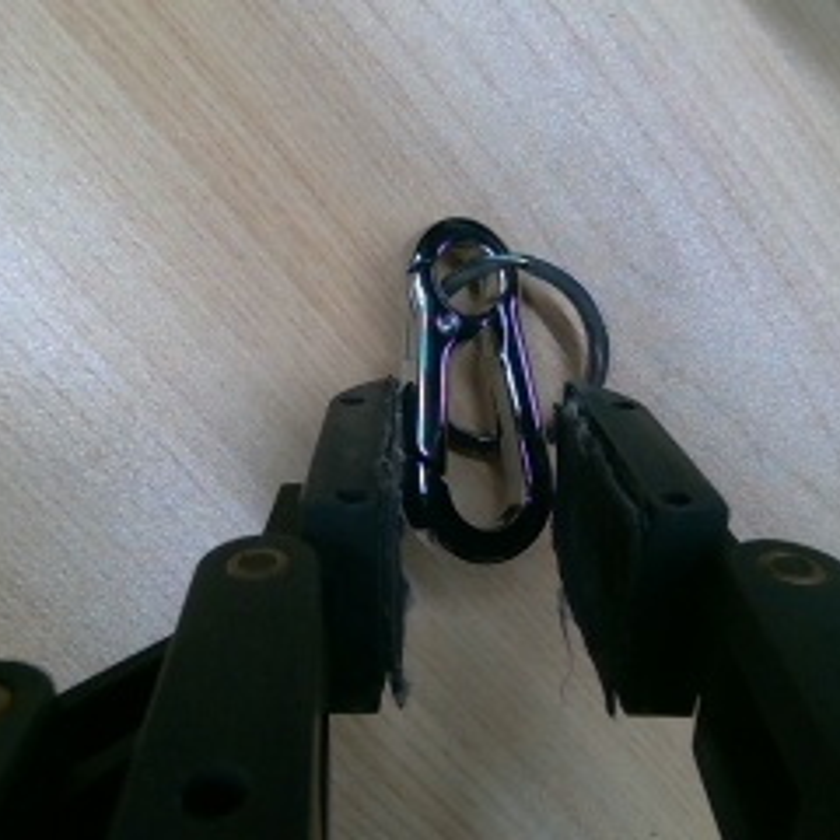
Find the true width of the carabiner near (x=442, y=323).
1.6 centimetres
